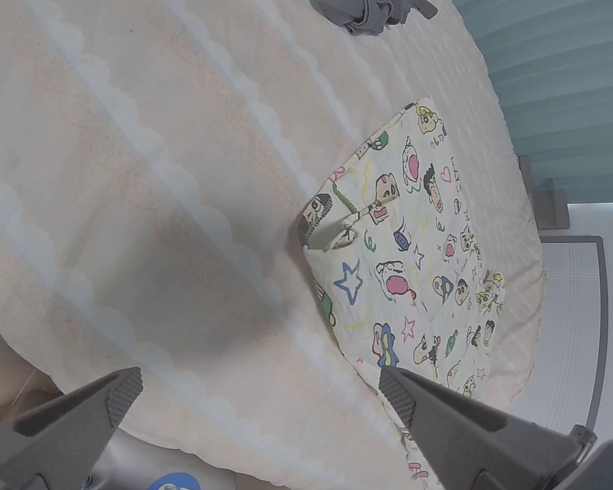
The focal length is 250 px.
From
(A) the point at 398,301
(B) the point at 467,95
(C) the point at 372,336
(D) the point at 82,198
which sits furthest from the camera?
(B) the point at 467,95

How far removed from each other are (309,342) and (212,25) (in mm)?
240

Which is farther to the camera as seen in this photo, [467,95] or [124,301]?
[467,95]

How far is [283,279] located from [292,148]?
9.3cm

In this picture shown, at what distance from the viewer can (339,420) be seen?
0.676ft

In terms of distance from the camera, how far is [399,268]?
23.2cm

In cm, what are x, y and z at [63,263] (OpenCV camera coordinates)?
(-11.3, 0.9, 8.6)

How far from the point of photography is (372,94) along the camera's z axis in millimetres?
244

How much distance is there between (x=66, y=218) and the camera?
0.087 m

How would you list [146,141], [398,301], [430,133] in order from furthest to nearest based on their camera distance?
[430,133]
[398,301]
[146,141]

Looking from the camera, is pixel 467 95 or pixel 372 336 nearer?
pixel 372 336

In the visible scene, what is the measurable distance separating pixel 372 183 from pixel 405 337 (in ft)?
0.483

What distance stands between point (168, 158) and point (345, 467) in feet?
1.084

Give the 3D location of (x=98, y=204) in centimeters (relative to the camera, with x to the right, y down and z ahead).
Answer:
(-10.0, -2.1, 9.7)

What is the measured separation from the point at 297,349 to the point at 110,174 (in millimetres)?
162

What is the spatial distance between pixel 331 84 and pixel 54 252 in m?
0.239

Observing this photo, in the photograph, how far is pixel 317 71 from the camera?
197mm

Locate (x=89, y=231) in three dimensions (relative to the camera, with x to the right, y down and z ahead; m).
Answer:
(-0.103, -0.007, 0.094)

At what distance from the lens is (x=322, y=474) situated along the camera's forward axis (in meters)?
0.206

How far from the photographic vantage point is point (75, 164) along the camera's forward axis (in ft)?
0.291

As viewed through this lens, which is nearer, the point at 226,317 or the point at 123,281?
the point at 123,281

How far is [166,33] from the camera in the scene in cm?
11.5

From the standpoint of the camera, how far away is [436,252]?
312 millimetres
